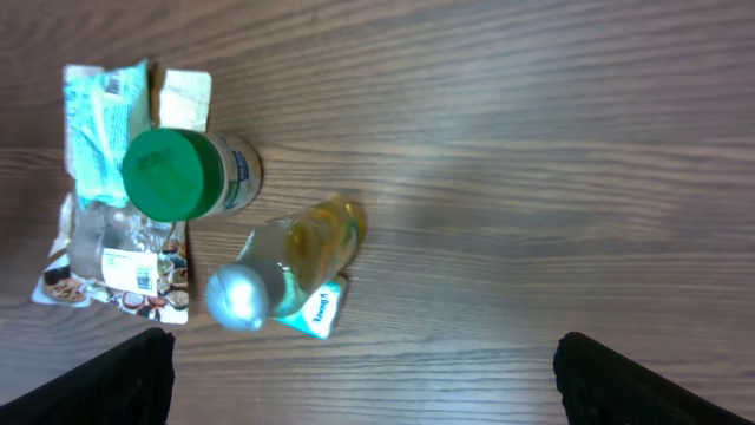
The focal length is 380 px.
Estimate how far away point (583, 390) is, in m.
0.083
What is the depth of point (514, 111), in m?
0.289
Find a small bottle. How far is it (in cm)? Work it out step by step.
Position in the image: (300, 248)
Edge pixels: (255, 227), (314, 291)
Apparent size = √((314 - 255)² + (291 - 227)²) = 87 px
True size ≈ 4.8 cm
Depth = focal length · true size / apparent size = 380 · 4.8 / 87 = 21.0 cm
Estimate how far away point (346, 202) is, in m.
0.320
